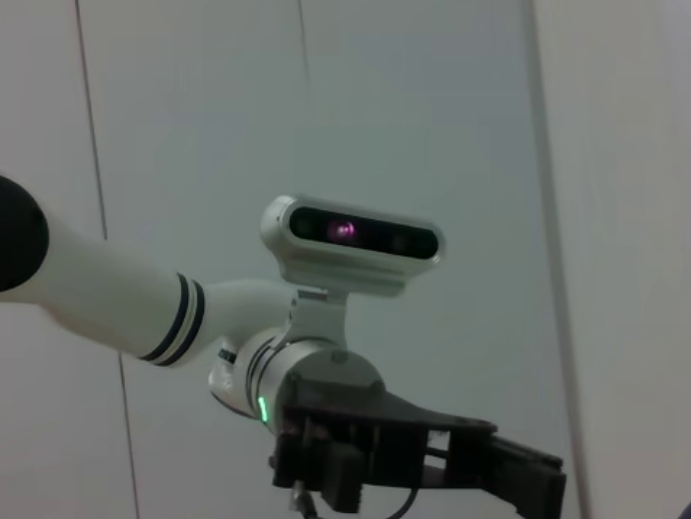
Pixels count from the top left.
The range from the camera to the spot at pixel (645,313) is 112.6 cm.
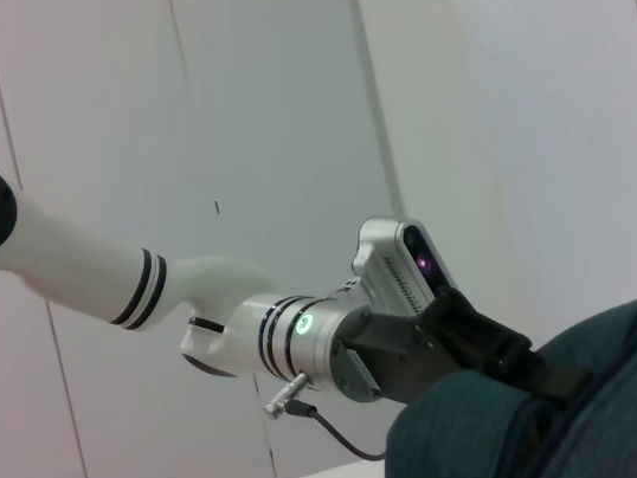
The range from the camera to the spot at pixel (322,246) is 146.5 cm.
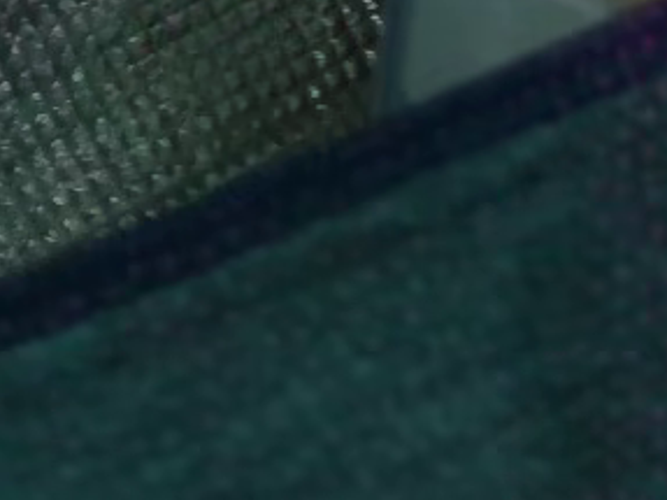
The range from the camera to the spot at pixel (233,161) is 28.9 cm.
